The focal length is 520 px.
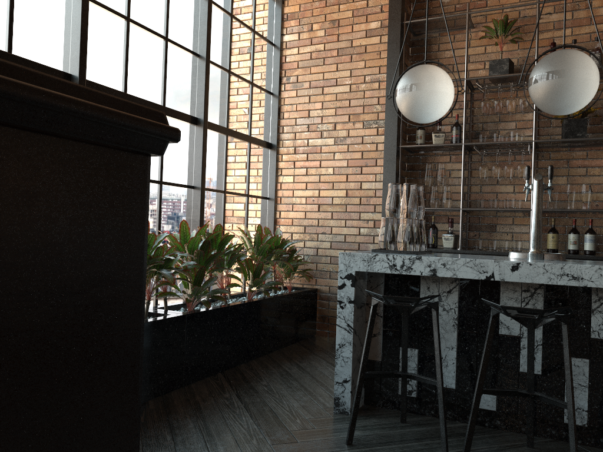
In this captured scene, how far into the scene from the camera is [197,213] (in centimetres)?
421

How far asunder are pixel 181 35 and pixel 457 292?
112 inches

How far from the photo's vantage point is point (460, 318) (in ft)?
9.29

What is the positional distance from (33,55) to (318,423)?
2561 millimetres

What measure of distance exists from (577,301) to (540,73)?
3.85ft

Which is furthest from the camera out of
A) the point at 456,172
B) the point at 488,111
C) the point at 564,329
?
the point at 456,172

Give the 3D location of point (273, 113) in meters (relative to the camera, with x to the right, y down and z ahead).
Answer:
(-0.29, -1.15, 5.34)

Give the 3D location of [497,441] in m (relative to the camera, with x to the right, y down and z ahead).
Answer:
(0.97, 1.07, 2.59)

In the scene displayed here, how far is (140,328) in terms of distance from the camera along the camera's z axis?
67 cm

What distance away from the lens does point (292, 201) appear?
526 cm

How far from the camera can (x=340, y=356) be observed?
291 cm

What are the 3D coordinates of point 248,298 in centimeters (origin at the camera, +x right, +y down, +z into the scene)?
(-43, 58, 418)

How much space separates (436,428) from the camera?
8.99 ft

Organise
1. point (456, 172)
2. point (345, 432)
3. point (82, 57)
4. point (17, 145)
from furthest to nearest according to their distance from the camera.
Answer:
point (456, 172), point (82, 57), point (345, 432), point (17, 145)

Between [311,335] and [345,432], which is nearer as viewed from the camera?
[345,432]

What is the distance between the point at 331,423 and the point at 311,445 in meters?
0.32

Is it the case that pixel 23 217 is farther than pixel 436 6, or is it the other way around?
pixel 436 6

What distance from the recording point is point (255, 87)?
5.07m

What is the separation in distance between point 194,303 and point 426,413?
5.30ft

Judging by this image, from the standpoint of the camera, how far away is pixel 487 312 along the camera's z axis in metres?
2.77

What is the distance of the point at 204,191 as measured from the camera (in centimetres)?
424

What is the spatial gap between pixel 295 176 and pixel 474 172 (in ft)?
5.64

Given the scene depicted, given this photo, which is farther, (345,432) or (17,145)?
(345,432)
